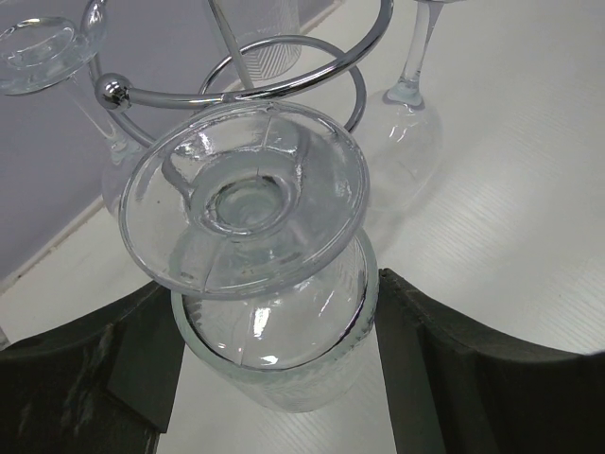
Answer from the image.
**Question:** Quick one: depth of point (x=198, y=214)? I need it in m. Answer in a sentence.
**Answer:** Point (x=198, y=214) lies at roughly 0.089 m from the camera.

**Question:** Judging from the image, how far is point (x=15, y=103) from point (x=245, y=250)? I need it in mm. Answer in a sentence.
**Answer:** Point (x=15, y=103) and point (x=245, y=250) sit about 346 mm from each other.

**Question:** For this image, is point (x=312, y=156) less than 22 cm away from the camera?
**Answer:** Yep.

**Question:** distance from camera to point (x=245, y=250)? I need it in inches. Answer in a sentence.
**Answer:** Along the camera's viewing axis, point (x=245, y=250) is 3.3 in out.

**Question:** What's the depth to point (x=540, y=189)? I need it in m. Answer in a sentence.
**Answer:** Point (x=540, y=189) lies at roughly 0.366 m from the camera.

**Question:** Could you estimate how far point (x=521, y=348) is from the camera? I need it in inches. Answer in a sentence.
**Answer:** In this image, the depth of point (x=521, y=348) is roughly 2.7 in.

